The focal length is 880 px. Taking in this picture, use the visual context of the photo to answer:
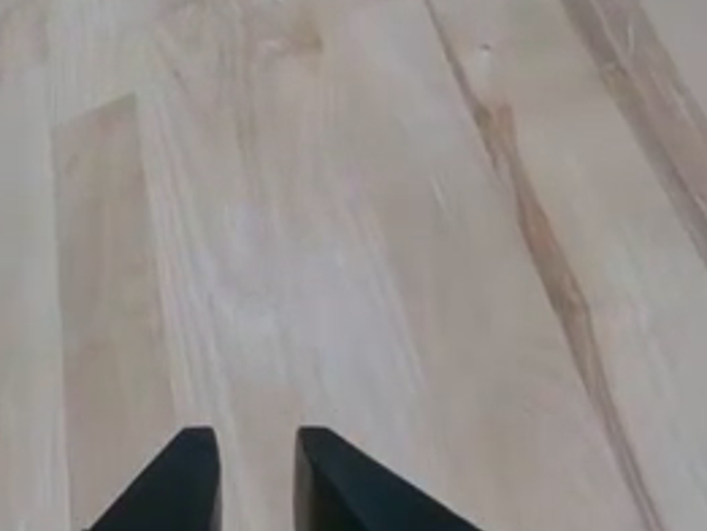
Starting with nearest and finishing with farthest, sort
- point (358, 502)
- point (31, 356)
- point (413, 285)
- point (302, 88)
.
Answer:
1. point (358, 502)
2. point (413, 285)
3. point (31, 356)
4. point (302, 88)

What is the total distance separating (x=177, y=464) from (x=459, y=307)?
0.774 ft

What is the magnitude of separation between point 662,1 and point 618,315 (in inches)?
5.35

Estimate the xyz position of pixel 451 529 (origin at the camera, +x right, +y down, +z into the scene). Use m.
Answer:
(0.008, 0.023, 0.078)

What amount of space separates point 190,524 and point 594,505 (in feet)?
0.727

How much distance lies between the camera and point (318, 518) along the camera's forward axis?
0.300 feet

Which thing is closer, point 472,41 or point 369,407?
point 369,407

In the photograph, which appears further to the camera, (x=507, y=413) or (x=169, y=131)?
(x=169, y=131)

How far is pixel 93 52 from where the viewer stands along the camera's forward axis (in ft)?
1.483

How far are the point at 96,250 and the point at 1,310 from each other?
0.052m

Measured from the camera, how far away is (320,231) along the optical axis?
353 millimetres

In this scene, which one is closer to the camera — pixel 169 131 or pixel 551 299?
pixel 551 299

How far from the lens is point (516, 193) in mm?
339

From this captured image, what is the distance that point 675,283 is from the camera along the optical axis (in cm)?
30.6

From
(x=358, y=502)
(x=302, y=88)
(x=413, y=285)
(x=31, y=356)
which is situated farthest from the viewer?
(x=302, y=88)

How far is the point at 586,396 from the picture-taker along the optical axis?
11.51 inches

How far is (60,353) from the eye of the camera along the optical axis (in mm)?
354

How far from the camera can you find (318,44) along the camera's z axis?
408mm

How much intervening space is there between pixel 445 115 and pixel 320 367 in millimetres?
116

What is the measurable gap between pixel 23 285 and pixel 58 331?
0.119 ft

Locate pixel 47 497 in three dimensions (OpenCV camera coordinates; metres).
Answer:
(-0.118, 0.090, 0.321)

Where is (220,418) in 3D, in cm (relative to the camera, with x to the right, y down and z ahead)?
(-4.9, 5.7, 32.0)

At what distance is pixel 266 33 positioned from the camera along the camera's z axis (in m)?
0.421
